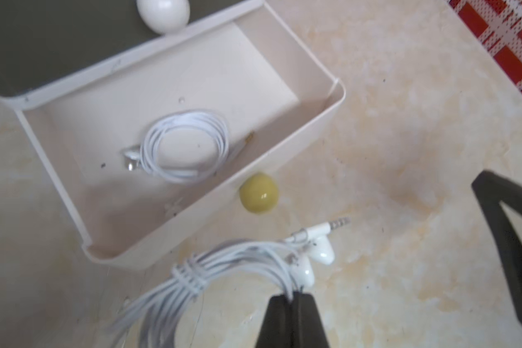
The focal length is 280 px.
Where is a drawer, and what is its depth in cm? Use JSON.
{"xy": [245, 72], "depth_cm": 27.9}
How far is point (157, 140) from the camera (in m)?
0.226
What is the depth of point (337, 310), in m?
0.279
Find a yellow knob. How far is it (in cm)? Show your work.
Position in the image: (258, 192)
Opposite edges: (241, 202), (276, 185)
Size in the image = √((276 − 241)² + (202 − 185)²) = 39 px
Real size ≈ 2.7 cm
Depth = focal length × real size ÷ size in the image = 280 × 2.7 ÷ 39 = 19.4 cm
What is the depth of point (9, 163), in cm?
28.0
